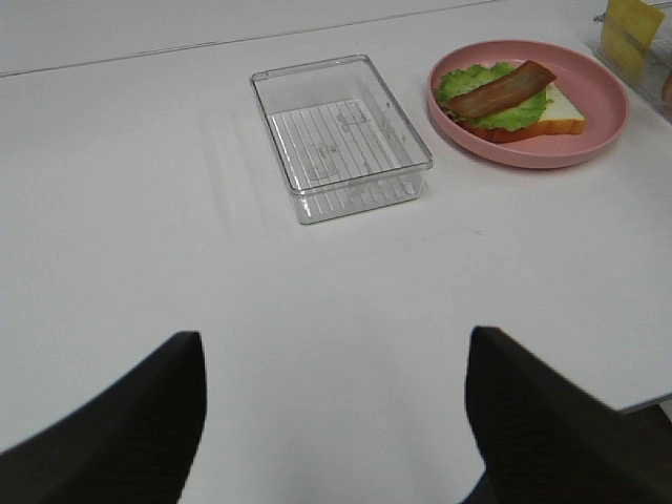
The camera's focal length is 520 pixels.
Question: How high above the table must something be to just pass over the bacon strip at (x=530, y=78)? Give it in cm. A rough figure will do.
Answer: roughly 4 centimetres

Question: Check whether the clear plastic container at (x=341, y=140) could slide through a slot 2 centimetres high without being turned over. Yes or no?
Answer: no

